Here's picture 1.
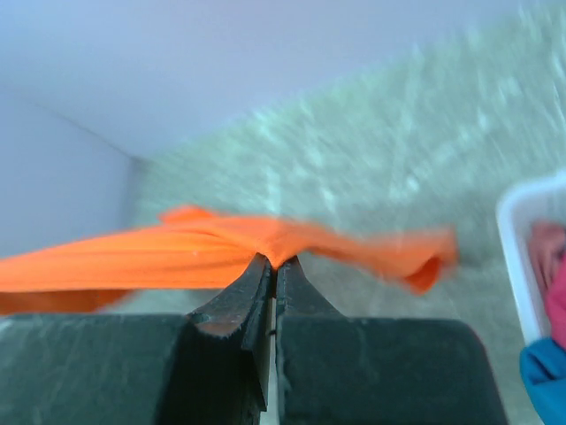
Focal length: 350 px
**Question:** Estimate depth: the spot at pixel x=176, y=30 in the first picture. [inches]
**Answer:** 24.6 in

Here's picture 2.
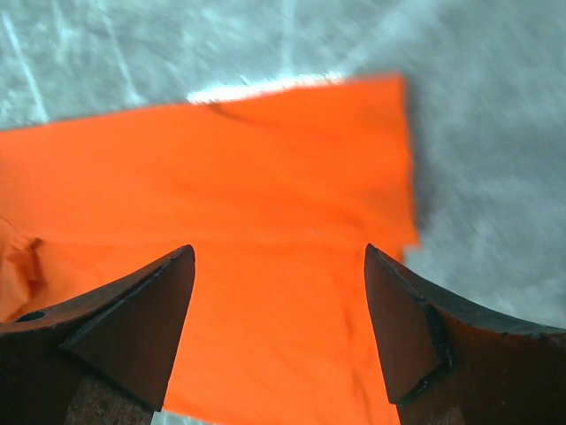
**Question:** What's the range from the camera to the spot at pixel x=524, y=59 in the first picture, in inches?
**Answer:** 20.4 in

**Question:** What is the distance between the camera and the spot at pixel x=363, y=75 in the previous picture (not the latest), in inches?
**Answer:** 26.4 in

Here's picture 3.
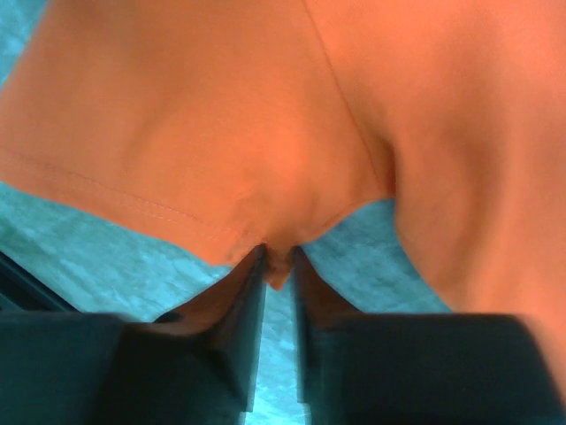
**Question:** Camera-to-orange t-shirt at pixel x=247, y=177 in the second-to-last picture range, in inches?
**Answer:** 10.1 in

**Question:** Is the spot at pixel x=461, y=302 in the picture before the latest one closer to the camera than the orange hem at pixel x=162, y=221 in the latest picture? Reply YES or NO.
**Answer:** YES

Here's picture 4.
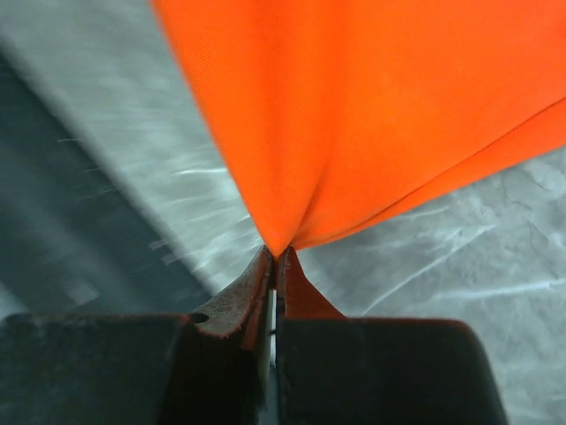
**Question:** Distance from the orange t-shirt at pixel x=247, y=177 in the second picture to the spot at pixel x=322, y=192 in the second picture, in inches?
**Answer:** 2.3 in

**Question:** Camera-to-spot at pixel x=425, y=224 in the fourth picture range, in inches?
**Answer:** 7.0 in

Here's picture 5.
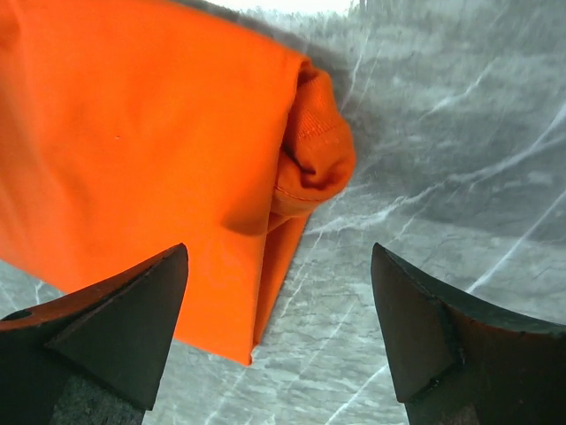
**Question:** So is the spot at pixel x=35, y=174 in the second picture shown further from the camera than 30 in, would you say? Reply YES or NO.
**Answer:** NO

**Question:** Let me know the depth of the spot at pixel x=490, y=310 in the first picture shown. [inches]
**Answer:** 16.9 in

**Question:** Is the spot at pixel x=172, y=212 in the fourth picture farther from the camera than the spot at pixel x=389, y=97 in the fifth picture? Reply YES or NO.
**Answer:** YES

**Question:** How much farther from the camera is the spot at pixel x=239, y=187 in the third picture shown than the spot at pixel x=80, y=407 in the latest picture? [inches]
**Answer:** 2.4 in

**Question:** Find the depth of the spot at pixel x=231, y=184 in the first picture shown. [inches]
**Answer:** 29.7 in

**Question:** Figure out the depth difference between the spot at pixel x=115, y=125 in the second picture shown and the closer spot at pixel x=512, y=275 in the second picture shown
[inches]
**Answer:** 2.9 in

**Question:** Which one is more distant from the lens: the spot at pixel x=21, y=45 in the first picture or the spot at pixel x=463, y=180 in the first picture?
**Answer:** the spot at pixel x=21, y=45 in the first picture

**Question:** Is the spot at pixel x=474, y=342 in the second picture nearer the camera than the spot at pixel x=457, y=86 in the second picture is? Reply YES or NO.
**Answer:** YES

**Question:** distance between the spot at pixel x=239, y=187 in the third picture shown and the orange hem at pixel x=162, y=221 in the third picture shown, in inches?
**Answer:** 1.7 in

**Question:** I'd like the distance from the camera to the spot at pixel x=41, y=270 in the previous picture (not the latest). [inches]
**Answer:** 8.5 in

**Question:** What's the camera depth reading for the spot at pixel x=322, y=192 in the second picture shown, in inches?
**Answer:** 9.4 in

